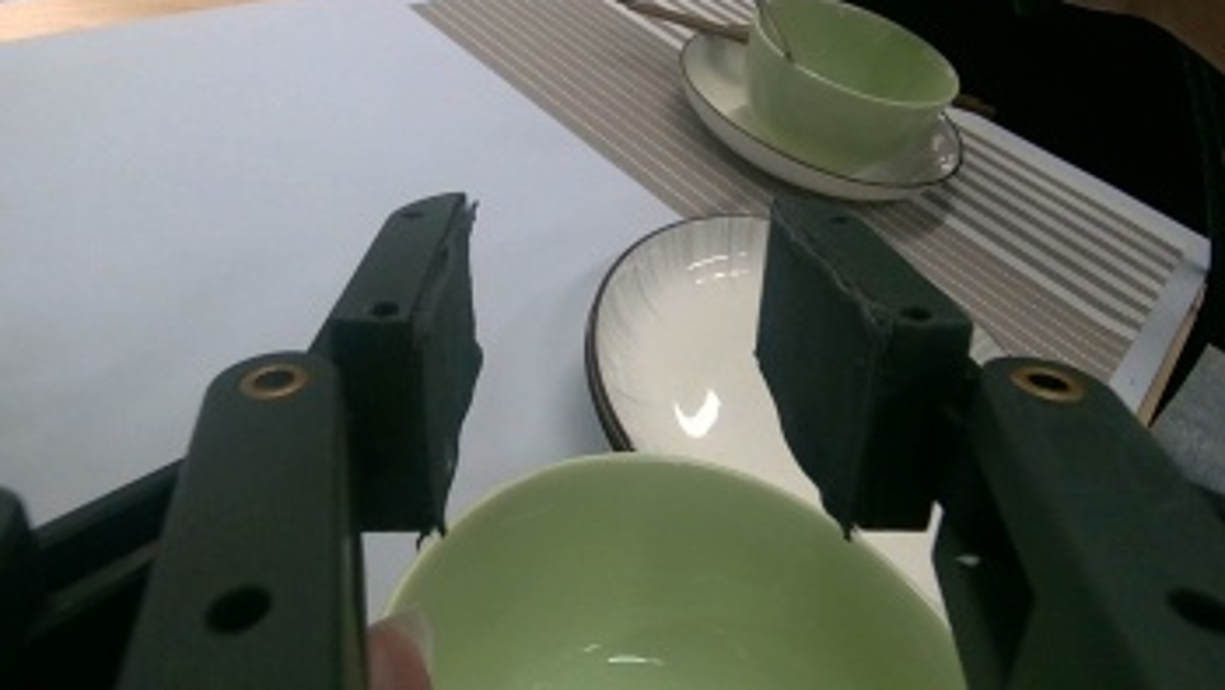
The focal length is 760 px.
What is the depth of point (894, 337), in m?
0.076
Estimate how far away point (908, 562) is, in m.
0.254
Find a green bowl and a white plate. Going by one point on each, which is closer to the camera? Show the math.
Green bowl: at (638, 572), depth ≈ 18.1 cm
White plate: at (712, 57), depth ≈ 49.5 cm
Comparison: 18.1 < 49.5
Answer: green bowl
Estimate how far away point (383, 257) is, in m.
0.090
